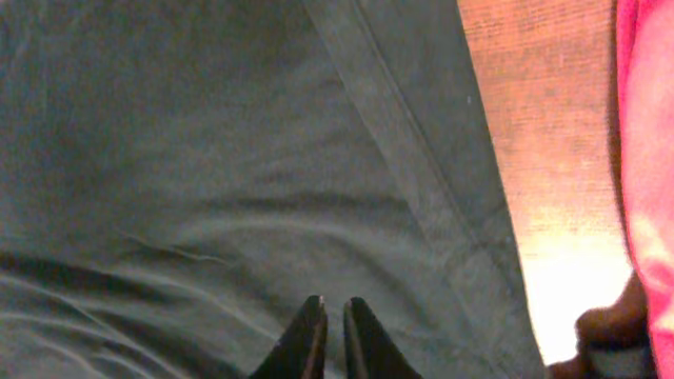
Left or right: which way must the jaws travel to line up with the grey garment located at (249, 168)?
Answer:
It's left for the grey garment located at (249, 168).
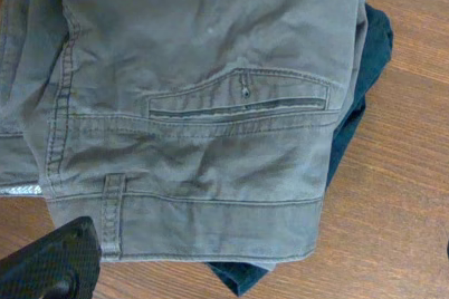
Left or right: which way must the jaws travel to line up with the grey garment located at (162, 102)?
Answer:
It's left for the grey garment located at (162, 102).
